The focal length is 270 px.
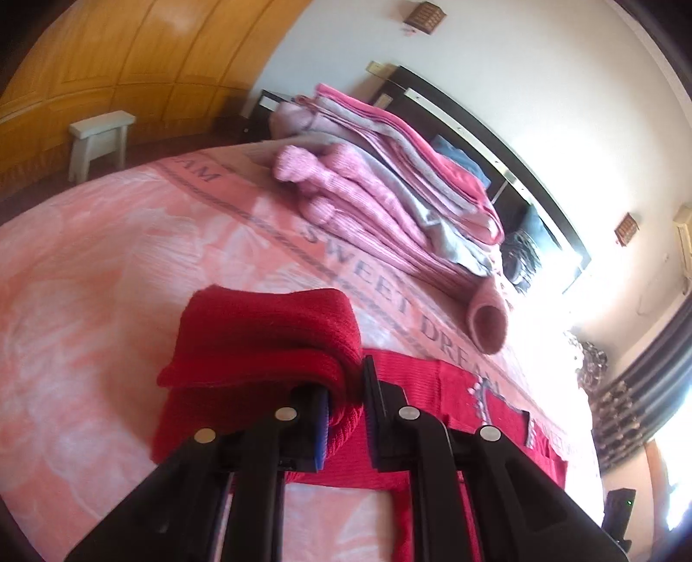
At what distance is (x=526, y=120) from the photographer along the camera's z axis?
114.0cm

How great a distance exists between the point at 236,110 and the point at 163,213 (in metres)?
1.848

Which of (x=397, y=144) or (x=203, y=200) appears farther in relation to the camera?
(x=397, y=144)

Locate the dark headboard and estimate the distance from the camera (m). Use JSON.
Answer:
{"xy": [497, 151], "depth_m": 1.277}

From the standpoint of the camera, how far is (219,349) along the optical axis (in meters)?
0.106

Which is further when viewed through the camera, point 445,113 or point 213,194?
point 445,113

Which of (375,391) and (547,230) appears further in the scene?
(547,230)

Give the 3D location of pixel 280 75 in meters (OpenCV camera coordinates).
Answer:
(-0.458, -1.547, 1.357)

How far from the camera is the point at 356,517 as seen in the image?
0.144 meters

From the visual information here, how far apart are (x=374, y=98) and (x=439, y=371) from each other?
165.1 cm

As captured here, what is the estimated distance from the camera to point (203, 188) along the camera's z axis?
12.28 inches

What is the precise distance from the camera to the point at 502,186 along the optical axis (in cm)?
135.6

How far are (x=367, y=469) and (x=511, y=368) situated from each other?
0.462m

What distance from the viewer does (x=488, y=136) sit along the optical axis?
1248 mm

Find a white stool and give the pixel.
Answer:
(100, 138)

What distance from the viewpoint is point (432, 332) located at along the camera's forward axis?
378 millimetres

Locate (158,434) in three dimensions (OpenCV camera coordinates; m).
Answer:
(-0.114, 0.086, 0.116)

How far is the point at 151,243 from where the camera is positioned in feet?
0.672

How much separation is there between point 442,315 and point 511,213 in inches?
56.69
